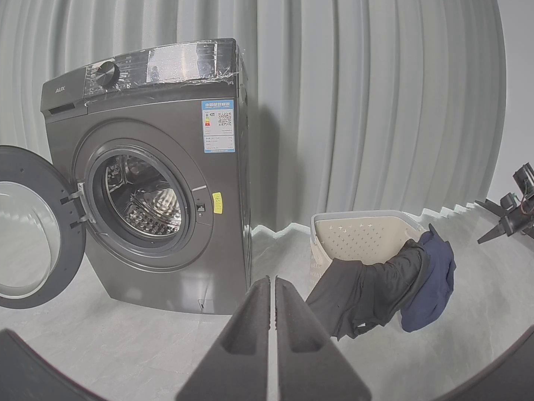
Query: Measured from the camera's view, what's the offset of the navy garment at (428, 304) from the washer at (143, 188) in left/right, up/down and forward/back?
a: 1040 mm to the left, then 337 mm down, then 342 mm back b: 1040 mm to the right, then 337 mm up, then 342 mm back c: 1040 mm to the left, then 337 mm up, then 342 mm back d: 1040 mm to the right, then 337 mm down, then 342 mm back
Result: d
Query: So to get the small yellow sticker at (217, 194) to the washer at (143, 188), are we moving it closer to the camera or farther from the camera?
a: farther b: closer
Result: a
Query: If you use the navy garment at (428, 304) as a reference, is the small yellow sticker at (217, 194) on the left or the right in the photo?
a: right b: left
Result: b
